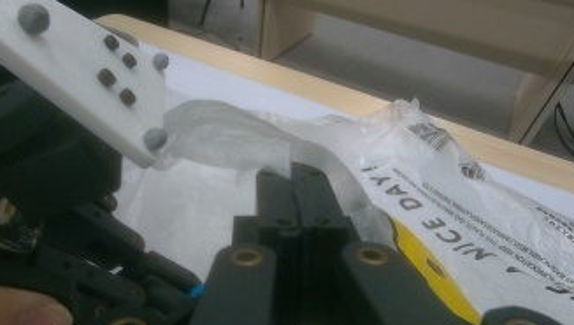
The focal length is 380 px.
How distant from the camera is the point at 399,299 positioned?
0.073m

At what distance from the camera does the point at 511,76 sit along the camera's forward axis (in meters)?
2.231

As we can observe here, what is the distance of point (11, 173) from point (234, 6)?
264.4 centimetres

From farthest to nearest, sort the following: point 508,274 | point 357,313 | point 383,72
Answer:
point 383,72 → point 508,274 → point 357,313

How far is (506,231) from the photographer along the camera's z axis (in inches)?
11.80

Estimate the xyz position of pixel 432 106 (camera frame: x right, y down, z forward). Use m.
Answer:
(0.691, -0.268, 1.893)

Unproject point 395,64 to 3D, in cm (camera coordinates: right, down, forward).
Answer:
(59.8, -54.6, 218.6)

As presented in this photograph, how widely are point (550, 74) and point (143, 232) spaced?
1.601 meters

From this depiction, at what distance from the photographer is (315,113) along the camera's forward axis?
0.447 meters

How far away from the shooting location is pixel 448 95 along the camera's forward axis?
1988 millimetres

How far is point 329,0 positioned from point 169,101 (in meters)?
1.392

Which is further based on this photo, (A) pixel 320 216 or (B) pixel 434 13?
(B) pixel 434 13

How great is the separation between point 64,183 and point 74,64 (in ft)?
0.094

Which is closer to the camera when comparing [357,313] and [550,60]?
[357,313]

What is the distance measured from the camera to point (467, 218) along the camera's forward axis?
321mm

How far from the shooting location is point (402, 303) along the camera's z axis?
72mm

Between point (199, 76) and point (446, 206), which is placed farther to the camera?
point (199, 76)

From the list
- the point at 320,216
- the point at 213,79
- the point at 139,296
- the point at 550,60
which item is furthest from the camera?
the point at 550,60

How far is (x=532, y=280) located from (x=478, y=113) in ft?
5.905

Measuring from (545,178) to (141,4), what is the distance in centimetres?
111.6

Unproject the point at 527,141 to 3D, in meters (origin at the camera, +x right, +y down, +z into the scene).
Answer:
(0.939, -0.082, 1.579)

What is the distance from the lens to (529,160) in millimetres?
470

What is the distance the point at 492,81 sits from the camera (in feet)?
7.079
